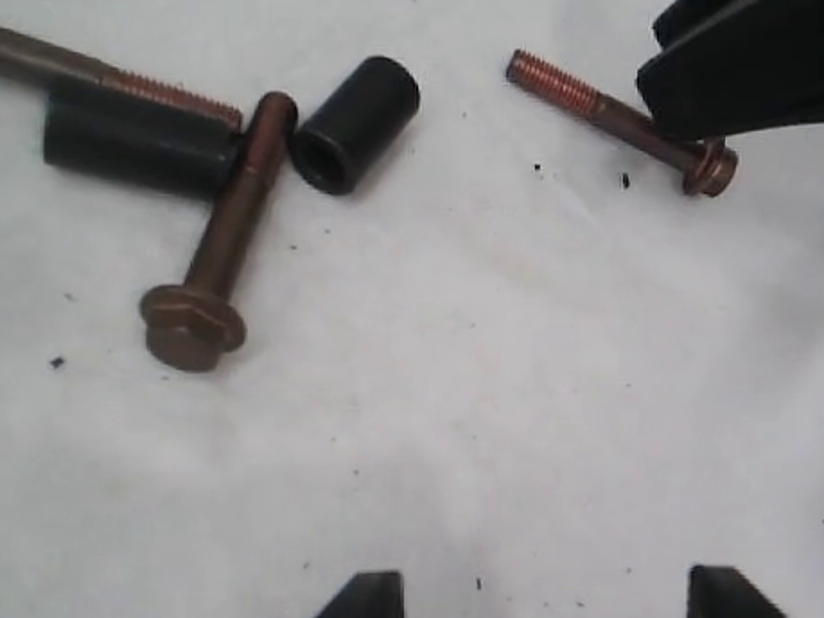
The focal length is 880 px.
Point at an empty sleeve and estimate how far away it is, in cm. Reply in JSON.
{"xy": [354, 123], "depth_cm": 20.7}
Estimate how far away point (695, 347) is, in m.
0.252
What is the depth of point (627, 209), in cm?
25.9
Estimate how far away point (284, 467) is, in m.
0.185
